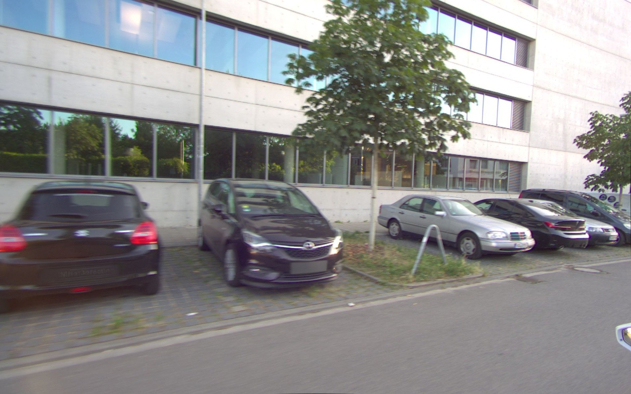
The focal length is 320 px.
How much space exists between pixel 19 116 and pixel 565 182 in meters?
29.8

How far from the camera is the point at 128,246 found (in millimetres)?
3985

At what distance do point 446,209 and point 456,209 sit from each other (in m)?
0.39

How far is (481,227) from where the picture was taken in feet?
24.9

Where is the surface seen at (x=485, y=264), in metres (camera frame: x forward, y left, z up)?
(7.17, -3.72, -1.39)

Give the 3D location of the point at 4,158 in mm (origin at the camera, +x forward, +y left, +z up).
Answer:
(21677, 21019, 2657)

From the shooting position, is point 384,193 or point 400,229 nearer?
point 400,229

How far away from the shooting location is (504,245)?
293 inches

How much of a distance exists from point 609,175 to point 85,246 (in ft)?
56.2

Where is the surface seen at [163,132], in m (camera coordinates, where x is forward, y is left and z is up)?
(51.82, 24.73, 10.28)

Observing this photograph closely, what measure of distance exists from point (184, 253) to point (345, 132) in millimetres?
4300

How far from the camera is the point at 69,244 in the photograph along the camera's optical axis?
143 inches

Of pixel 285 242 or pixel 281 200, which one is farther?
pixel 281 200

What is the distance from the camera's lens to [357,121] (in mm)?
6485

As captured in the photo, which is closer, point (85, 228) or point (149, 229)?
point (85, 228)

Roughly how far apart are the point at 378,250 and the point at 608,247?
846 centimetres

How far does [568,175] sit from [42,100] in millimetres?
27175

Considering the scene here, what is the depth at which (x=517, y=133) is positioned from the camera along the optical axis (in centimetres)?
1896

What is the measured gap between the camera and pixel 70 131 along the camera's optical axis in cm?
2007

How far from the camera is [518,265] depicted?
7323mm

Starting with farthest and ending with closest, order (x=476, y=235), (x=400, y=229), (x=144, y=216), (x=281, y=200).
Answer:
1. (x=400, y=229)
2. (x=476, y=235)
3. (x=281, y=200)
4. (x=144, y=216)

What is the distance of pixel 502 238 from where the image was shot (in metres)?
7.43

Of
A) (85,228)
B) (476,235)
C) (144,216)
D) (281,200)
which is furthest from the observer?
(476,235)
